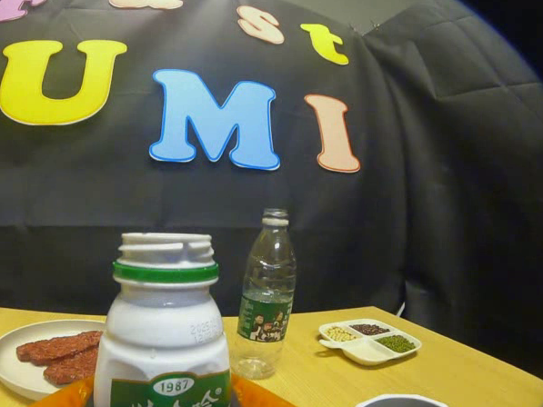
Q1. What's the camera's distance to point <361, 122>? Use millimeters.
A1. 1052 mm

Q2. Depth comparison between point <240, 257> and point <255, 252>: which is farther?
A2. point <240, 257>

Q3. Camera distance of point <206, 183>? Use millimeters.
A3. 715 mm

